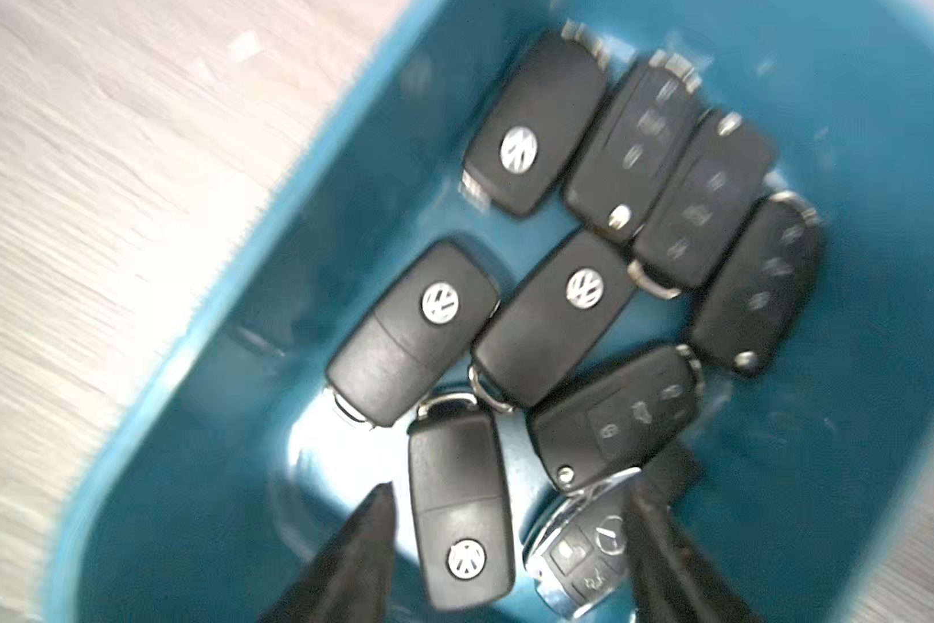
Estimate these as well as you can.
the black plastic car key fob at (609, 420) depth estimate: 5 inches
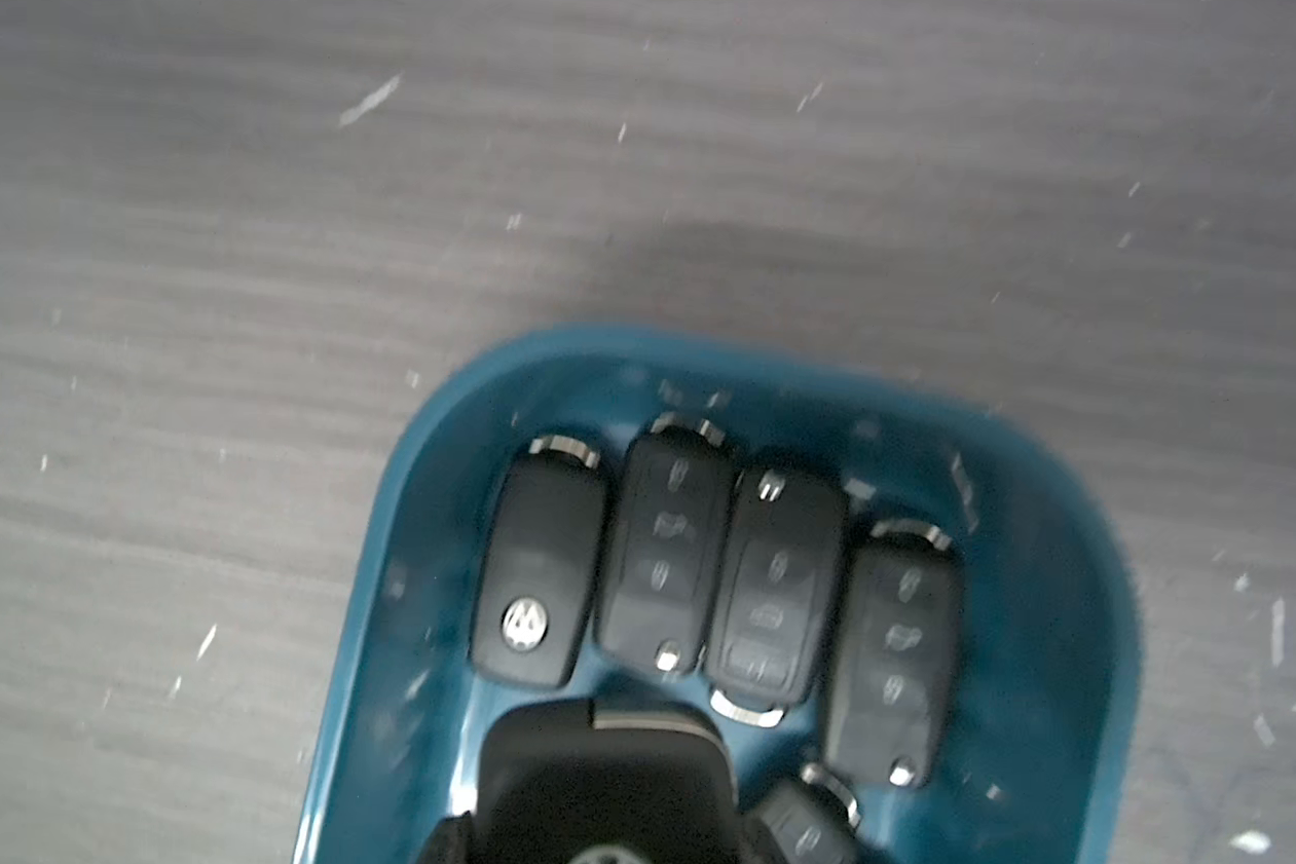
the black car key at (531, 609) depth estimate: 7 inches
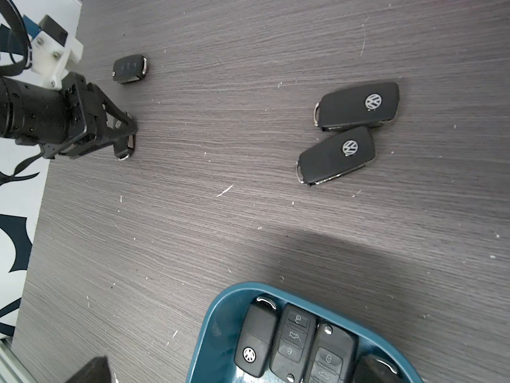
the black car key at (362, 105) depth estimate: 9 inches
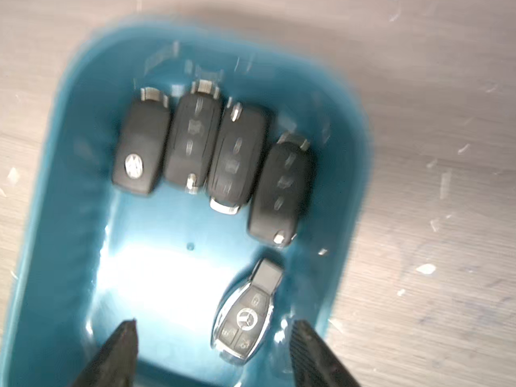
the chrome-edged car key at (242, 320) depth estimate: 7 inches
